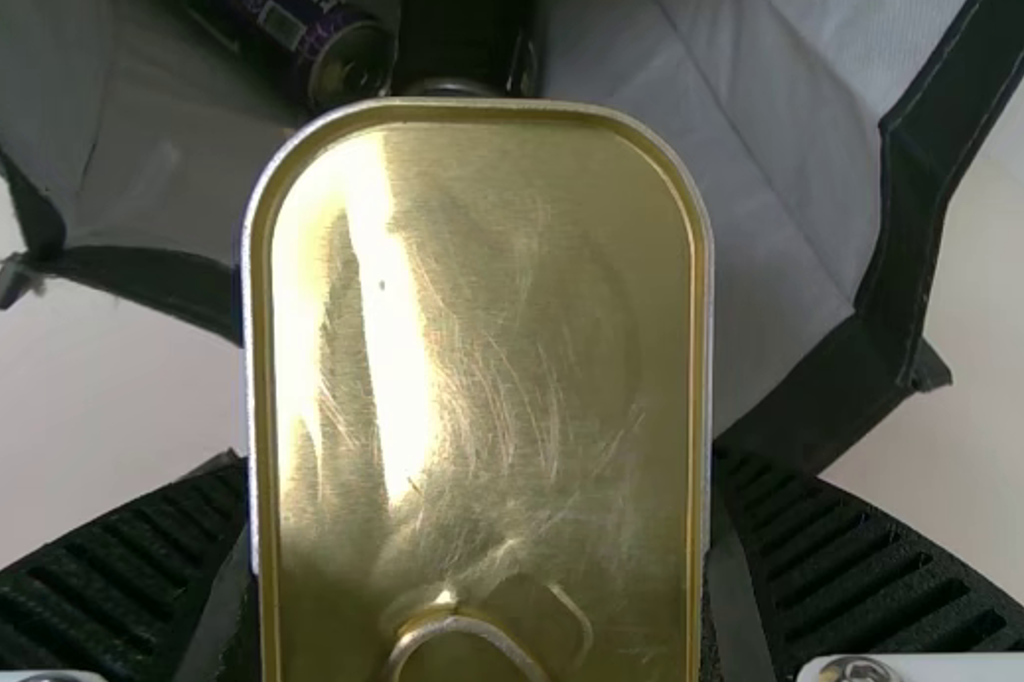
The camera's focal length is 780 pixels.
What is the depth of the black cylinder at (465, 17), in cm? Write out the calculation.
Physical span ≈ 6.3 cm
Opposite edges: (401, 17), (537, 17)
Apparent span = 537 − 401 = 136 px
Distance from the camera = focal length × physical span / apparent span = 780 × 6.3 / 136 = 36.1 cm
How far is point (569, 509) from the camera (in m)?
0.090
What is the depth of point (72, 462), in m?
0.316
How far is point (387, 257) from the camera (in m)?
0.087
